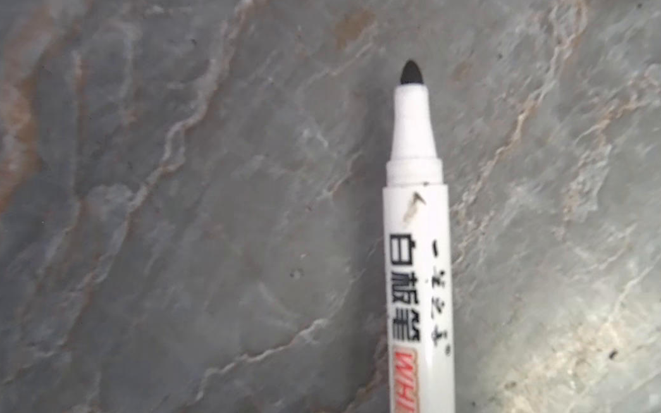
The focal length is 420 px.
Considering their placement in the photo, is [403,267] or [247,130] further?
[247,130]

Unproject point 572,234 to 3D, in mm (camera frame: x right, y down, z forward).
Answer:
(61, 6, 98)

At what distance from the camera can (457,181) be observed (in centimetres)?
10.2

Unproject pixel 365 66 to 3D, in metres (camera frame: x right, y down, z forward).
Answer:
(0.010, -0.032, 0.107)

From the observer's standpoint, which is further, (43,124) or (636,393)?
(43,124)

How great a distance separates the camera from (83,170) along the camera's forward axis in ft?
0.375

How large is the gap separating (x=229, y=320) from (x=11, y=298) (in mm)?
50

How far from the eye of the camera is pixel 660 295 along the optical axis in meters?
0.094

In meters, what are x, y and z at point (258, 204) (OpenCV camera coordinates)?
(-0.016, 0.000, 0.108)

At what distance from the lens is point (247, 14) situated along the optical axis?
0.111 m

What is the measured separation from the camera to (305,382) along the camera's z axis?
0.342 feet

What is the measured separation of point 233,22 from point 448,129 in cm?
5.7

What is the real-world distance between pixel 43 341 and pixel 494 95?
12.0 cm

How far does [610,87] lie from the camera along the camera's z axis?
0.098 m

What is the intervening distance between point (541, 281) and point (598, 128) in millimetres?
39

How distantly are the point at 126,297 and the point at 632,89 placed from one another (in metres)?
0.133

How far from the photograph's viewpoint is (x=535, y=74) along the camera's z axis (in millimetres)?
101

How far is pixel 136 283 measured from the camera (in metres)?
0.111

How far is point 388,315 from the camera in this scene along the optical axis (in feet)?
0.283

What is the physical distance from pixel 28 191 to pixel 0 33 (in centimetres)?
3.5
